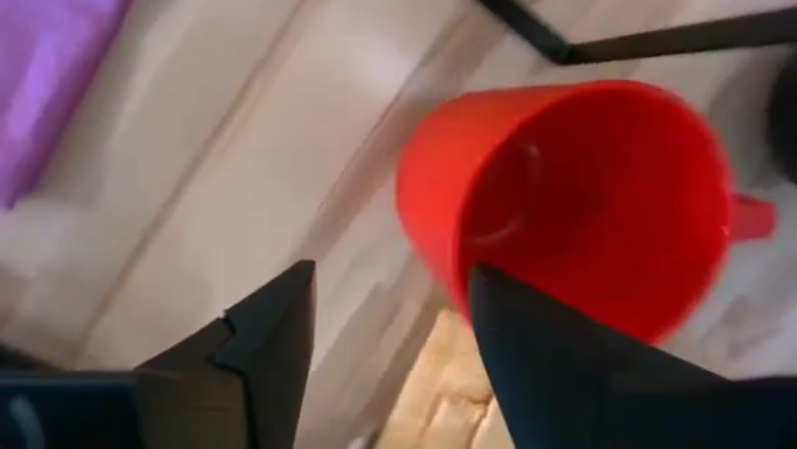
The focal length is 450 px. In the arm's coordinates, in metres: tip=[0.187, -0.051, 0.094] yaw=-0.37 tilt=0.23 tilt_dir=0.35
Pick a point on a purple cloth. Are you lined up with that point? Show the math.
Purple cloth: at (0, 56)
Spot straight below the gripper: (338, 203)
Error right in the picture: about -0.130 m
Error up in the picture: about 0.062 m
Picture right, in the arm's axes = (cos(yaw), sin(yaw)) = (cos(-0.37), sin(-0.37)) = (0.932, -0.362)
Picture up, in the arm's axes = (-sin(yaw), cos(yaw)) = (0.362, 0.932)
Move = error right * picture right + error up * picture up = -0.130 * (0.932, -0.362) + 0.062 * (0.362, 0.932) = (-0.099, 0.105) m
Target = tip + move = (0.187, -0.051) + (-0.099, 0.105) = (0.088, 0.054) m
Distance to move = sqrt((-0.099)^2 + 0.105^2) = 0.144 m
Lined up (within 0.02 m)? 0.144 >= 0.02, so no
